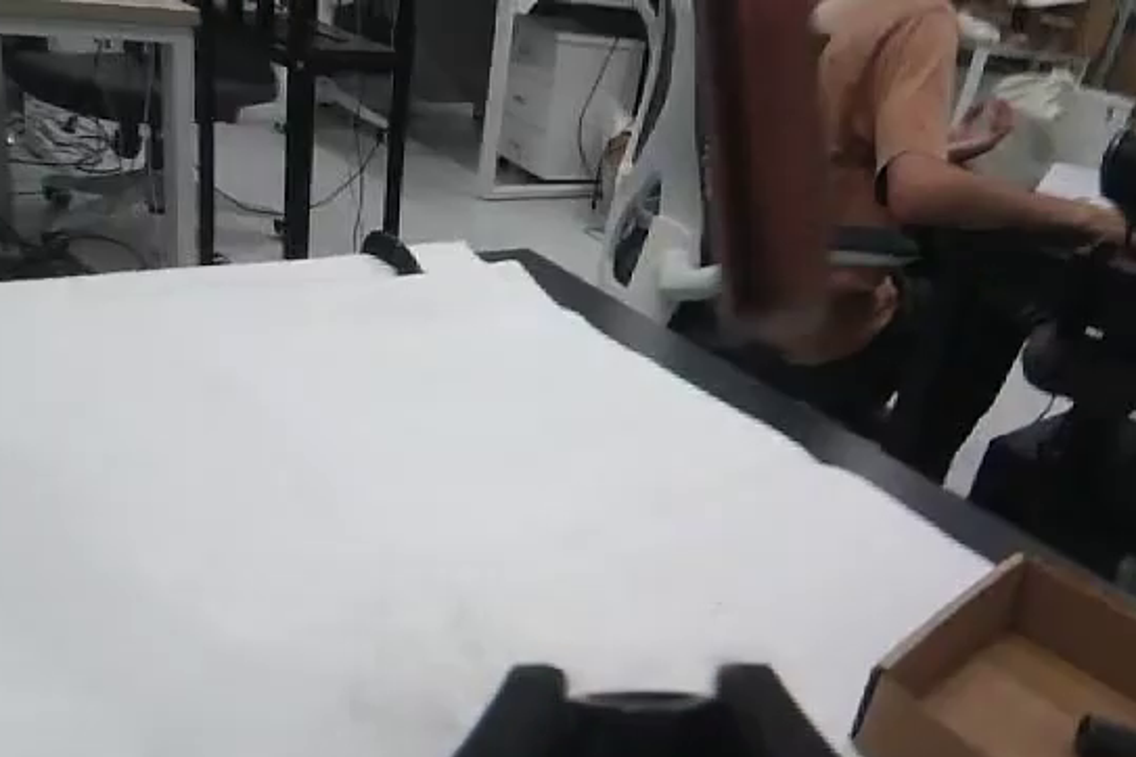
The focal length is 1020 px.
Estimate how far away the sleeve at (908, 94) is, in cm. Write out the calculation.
True span ≈ 10.9 cm
Edge pixels: (870, 91), (950, 98)
Apparent span = sqrt((950 - 870)^2 + (98 - 91)^2) = 80 px
Depth = focal length * true span / apparent span = 1020 * 10.9 / 80 = 139.0 cm
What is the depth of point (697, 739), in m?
0.10
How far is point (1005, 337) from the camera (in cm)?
160.5
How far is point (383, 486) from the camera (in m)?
0.54
